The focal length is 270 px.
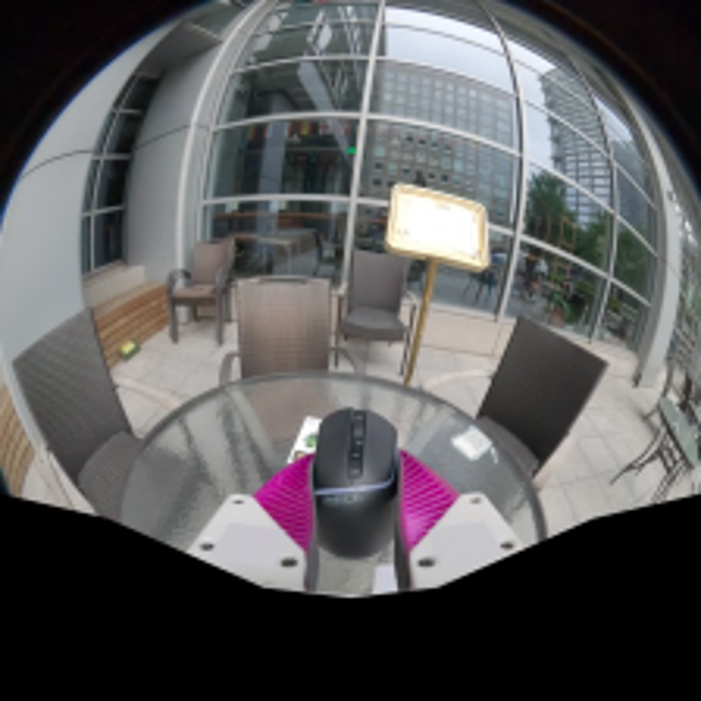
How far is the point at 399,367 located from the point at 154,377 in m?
2.199

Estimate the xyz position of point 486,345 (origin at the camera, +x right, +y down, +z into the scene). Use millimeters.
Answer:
(1577, -45, 2923)

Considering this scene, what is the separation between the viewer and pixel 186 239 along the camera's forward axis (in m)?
2.535

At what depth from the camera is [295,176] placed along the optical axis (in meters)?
2.446

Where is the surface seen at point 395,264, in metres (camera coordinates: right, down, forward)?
(0.416, -0.795, 2.452)

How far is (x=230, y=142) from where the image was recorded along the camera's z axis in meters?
2.259

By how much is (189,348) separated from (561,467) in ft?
11.083

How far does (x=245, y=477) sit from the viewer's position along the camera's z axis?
0.461m

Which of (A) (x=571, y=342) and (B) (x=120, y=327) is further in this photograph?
(B) (x=120, y=327)

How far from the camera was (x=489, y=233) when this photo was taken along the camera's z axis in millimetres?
2552

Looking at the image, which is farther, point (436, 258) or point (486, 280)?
point (486, 280)

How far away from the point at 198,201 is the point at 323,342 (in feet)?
8.341

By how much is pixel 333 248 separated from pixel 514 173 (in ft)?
7.352

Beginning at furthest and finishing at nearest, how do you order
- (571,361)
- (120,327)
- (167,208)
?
1. (167,208)
2. (120,327)
3. (571,361)

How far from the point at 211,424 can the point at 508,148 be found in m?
3.368

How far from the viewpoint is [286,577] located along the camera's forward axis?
0.183ft

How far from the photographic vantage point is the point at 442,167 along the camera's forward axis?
2201 millimetres

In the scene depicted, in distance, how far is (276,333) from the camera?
4.450 feet

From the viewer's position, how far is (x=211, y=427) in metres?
0.563

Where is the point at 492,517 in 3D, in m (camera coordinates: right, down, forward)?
(0.053, 0.063, 0.078)

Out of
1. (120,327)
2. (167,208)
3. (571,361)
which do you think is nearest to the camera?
(571,361)

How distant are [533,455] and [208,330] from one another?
10.312ft
